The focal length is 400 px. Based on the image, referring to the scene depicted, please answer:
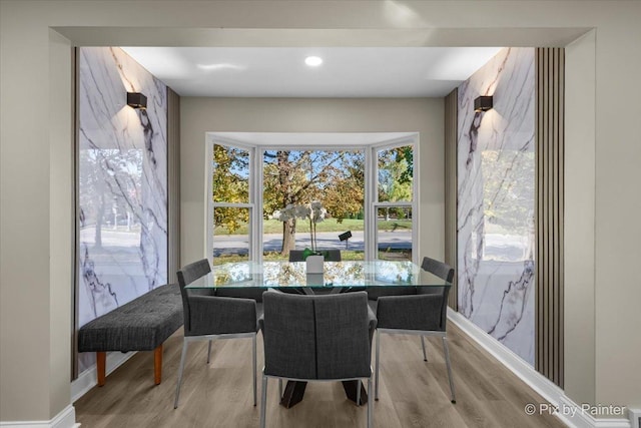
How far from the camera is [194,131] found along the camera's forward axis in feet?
15.5

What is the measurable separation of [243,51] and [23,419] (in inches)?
114

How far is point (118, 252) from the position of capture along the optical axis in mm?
3250

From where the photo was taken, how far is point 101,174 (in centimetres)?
303

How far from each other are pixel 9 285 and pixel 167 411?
1.15 meters

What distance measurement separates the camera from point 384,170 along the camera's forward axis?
17.7 ft

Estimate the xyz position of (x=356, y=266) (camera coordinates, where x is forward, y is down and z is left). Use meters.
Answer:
(3.26, 0.42, -0.29)

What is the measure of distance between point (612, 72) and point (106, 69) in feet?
11.1

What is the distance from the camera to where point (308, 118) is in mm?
4762

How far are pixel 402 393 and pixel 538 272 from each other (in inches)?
49.1

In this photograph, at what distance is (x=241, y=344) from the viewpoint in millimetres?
3691

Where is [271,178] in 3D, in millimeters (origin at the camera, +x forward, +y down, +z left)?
(5562, -486, 674)

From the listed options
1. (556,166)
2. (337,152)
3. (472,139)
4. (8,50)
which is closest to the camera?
(8,50)

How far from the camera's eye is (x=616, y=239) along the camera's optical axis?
2123mm

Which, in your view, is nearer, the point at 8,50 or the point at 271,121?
the point at 8,50

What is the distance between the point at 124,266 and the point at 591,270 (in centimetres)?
331

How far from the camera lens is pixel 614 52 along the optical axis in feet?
6.97

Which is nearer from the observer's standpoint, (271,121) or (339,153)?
(271,121)

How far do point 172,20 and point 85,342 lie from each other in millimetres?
2093

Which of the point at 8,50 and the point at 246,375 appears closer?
the point at 8,50

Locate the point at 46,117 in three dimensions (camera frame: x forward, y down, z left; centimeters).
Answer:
(210, -50, 144)

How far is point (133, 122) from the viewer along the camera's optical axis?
354 centimetres

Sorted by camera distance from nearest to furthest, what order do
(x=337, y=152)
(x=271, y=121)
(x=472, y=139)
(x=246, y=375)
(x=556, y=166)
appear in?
(x=556, y=166) → (x=246, y=375) → (x=472, y=139) → (x=271, y=121) → (x=337, y=152)
